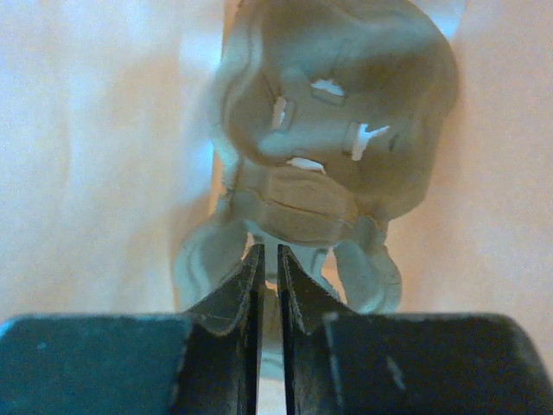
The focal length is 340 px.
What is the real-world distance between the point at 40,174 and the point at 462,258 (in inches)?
13.06

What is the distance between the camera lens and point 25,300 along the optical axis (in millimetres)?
281

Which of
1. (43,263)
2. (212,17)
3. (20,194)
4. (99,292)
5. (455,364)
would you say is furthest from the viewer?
(99,292)

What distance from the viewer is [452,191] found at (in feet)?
0.827

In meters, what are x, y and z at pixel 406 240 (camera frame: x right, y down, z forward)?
(0.107, 0.026, 0.273)

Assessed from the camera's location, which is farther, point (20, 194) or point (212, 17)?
point (20, 194)

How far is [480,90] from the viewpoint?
21.5 cm

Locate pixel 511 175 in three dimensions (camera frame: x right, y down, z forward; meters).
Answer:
(0.175, -0.024, 0.248)

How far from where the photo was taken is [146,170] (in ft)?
0.757

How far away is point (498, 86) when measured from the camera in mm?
214

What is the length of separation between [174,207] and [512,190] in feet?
0.835

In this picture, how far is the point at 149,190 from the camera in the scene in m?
0.239

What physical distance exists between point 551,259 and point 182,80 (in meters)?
0.327

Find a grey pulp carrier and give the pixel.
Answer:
(337, 147)

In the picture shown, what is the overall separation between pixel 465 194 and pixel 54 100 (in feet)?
0.945

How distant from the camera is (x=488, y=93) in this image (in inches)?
8.50

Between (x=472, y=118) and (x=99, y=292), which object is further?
(x=99, y=292)

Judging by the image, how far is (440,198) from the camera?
0.255 metres
